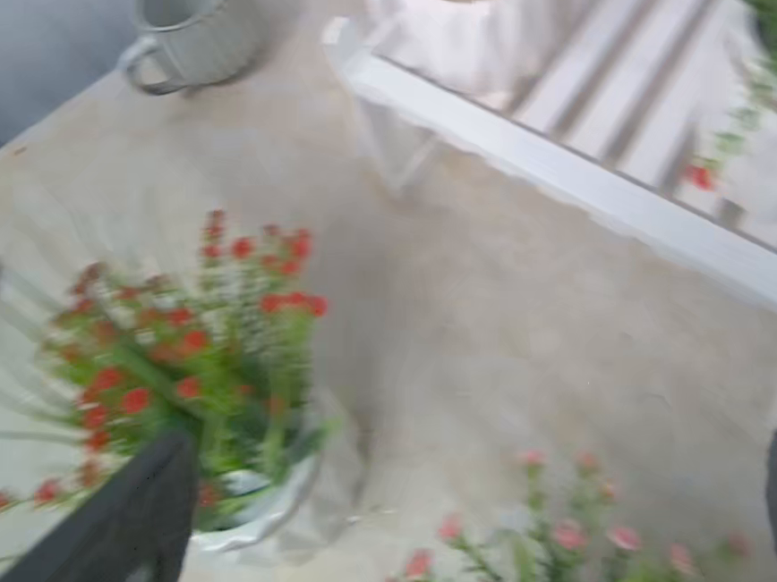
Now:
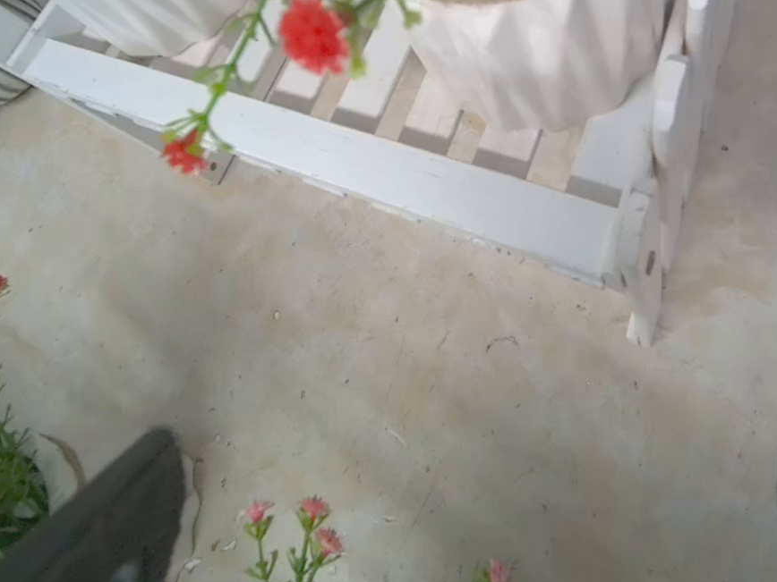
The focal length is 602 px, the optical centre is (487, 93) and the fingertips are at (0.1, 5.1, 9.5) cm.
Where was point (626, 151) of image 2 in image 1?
out of view
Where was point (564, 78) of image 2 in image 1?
out of view
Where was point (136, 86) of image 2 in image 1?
[453, 111]
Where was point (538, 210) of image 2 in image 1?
out of view
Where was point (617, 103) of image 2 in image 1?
out of view
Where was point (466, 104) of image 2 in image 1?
[738, 196]
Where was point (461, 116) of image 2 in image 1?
[724, 204]
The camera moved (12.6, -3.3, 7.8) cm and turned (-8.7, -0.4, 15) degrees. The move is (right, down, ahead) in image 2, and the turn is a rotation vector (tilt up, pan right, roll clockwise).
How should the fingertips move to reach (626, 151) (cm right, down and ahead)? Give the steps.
Match in image 1: out of view, so can't triangulate
Depth ≈ 18.5 cm
Right of the camera = (x - centre x) × depth / focal length = (626 - 487) × 18.5 / 602 = 4.3 cm
Down from the camera = (y - centre y) × depth / focal length = (151 - 93) × 18.5 / 602 = 1.8 cm
Offset = (right, down, depth) - fingertips = (4.3, 1.8, 18.5) - (0.1, 5.1, 9.5) = (4.2, -3.3, 9.0) cm
Between the fingers? no
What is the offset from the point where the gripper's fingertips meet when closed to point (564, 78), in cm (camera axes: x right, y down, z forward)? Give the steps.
Match in image 1: out of view, so can't triangulate
Depth ≈ 17.1 cm
Right of the camera = (x - centre x) × depth / focal length = (564 - 487) × 17.1 / 602 = 2.2 cm
Down from the camera = (y - centre y) × depth / focal length = (78 - 93) × 17.1 / 602 = -0.4 cm
Offset = (right, down, depth) - fingertips = (2.2, -0.4, 17.1) - (0.1, 5.1, 9.5) = (2.1, -5.5, 7.6) cm
Between the fingers? no
